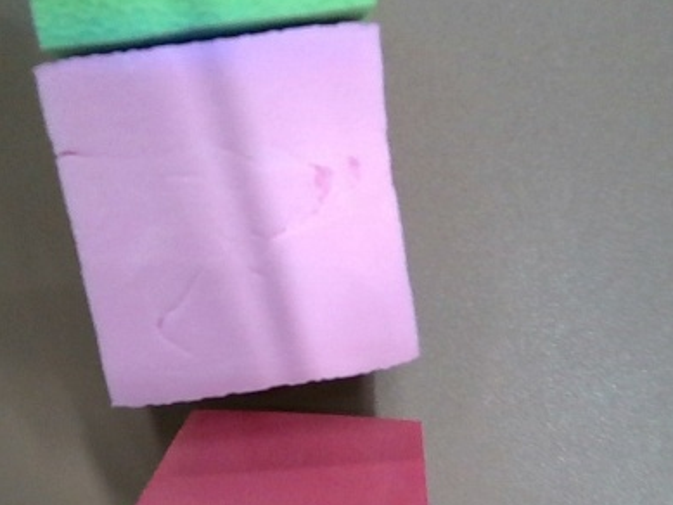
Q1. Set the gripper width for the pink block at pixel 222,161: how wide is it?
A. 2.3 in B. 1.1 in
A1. A. 2.3 in

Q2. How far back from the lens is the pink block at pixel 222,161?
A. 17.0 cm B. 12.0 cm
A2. B. 12.0 cm

